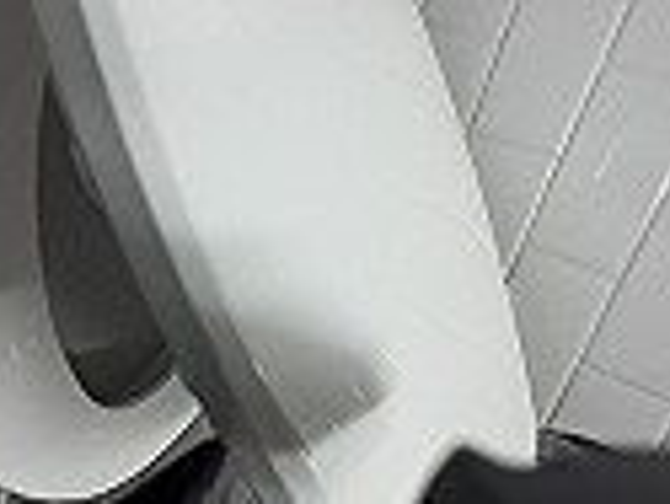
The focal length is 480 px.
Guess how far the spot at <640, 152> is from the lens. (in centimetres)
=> 43.0cm
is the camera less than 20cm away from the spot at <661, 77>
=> No
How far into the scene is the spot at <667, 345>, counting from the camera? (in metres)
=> 0.435m
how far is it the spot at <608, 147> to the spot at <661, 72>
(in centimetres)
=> 6.9cm
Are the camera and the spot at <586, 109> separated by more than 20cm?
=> Yes
